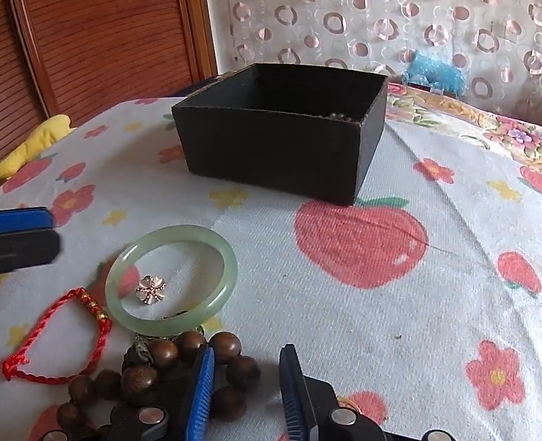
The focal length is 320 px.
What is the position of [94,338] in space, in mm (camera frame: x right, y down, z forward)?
(-88, 56, 134)

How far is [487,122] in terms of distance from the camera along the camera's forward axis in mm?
1004

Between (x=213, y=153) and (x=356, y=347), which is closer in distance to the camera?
(x=356, y=347)

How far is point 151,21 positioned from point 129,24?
11.6 centimetres

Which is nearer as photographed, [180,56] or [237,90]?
[237,90]

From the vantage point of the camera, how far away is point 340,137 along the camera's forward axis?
168 millimetres

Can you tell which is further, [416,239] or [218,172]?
[218,172]

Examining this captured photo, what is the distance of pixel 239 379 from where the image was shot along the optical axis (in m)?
0.112

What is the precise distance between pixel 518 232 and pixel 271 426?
203mm

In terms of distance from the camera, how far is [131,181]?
0.804 feet

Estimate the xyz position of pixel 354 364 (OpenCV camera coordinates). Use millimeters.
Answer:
(36, 58, 120)

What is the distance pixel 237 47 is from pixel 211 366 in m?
2.394

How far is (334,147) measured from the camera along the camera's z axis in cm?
17.5

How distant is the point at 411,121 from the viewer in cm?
99.0

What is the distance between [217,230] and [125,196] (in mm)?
94

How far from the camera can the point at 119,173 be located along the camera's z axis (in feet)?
0.847

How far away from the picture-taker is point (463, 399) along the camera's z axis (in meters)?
0.101

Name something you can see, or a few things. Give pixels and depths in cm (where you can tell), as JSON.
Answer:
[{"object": "wooden bead bracelet", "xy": [184, 363]}, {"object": "bed", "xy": [456, 343], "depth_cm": 12.2}, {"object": "small flower charm", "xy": [151, 287], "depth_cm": 15.0}, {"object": "black box", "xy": [280, 130], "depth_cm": 18.3}, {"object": "red cord bracelet", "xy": [57, 338]}]
